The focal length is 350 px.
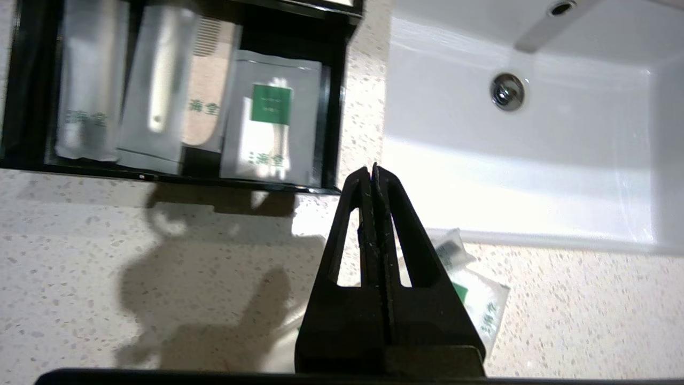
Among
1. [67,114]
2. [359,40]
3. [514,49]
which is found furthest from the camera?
[514,49]

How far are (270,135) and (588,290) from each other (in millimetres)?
357

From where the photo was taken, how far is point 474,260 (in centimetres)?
32.3

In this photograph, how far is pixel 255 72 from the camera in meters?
0.267

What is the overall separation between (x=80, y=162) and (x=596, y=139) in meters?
0.656

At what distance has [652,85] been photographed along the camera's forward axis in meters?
0.512

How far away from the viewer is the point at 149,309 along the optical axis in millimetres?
262

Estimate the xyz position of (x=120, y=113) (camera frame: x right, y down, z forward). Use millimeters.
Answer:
(-156, -60, 244)

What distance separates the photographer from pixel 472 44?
476mm

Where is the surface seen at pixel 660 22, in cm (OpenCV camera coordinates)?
(39.1, -21.6, 42.7)

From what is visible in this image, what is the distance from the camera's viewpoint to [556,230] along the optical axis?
494 mm

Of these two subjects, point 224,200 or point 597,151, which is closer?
point 224,200

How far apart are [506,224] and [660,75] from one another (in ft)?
1.046

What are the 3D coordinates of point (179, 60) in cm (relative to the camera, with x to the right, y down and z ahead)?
(-12.0, -10.1, 25.5)

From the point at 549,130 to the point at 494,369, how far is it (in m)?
0.376

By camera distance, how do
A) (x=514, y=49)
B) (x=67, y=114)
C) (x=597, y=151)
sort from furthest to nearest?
(x=597, y=151)
(x=514, y=49)
(x=67, y=114)

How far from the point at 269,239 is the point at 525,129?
1.415 ft

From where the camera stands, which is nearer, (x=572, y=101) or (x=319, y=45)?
(x=319, y=45)

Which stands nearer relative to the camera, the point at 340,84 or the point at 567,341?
the point at 340,84

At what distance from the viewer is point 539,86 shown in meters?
0.521

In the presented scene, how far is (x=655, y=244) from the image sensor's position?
488mm

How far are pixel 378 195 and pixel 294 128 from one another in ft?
0.582

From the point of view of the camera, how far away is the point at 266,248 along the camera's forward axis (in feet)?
0.932
